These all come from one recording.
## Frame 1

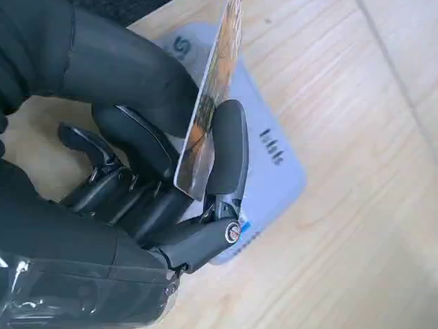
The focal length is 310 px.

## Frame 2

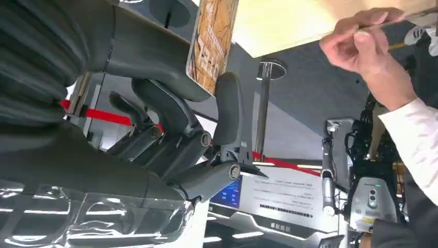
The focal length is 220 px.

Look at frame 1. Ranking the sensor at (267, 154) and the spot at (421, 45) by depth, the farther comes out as the spot at (421, 45).
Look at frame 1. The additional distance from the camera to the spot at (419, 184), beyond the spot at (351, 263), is 43 millimeters.
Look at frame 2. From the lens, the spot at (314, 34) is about 499 millimeters away.
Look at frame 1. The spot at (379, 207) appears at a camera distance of 270 millimeters.
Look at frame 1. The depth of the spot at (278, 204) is 209 millimeters.
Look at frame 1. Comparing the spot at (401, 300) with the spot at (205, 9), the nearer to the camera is the spot at (205, 9).
